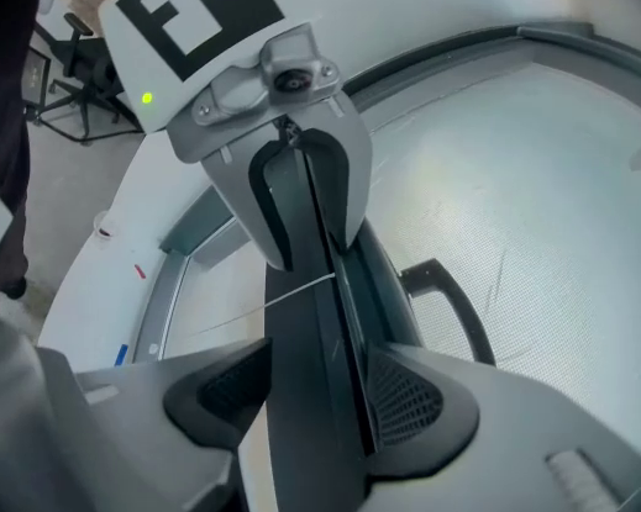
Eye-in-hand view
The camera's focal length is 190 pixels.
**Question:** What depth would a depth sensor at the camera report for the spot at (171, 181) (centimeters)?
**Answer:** The depth is 46.2 cm.

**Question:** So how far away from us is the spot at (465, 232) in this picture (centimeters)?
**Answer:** I'd estimate 17.0 cm.

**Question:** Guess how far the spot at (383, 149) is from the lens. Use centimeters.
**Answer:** That's 30.2 cm.

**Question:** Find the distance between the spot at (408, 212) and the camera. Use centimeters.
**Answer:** Roughly 21.9 cm.

